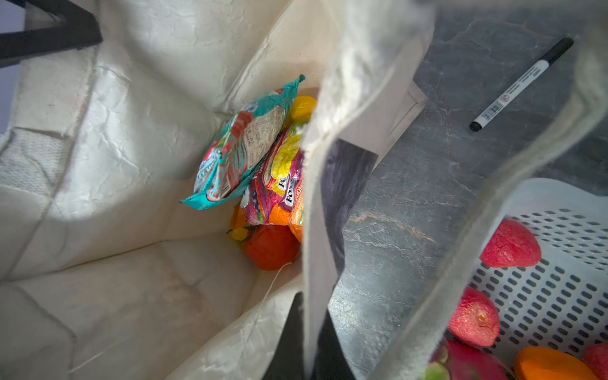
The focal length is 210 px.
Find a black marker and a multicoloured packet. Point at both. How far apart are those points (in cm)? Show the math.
Black marker: at (560, 48), depth ≈ 25.8 cm
Multicoloured packet: at (241, 145), depth ≈ 21.7 cm
Gap across the image ≈ 39.3 cm
Depth gap = 25.8 − 21.7 = 4.1 cm
Total distance = √(gap across the image² + depth gap²) = √(39.3² + 4.1²) = 39.5 cm
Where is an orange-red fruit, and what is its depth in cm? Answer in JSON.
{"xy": [473, 325], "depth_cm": 22.5}
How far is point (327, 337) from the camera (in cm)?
6.8
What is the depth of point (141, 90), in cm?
16.9
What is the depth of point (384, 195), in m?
0.312
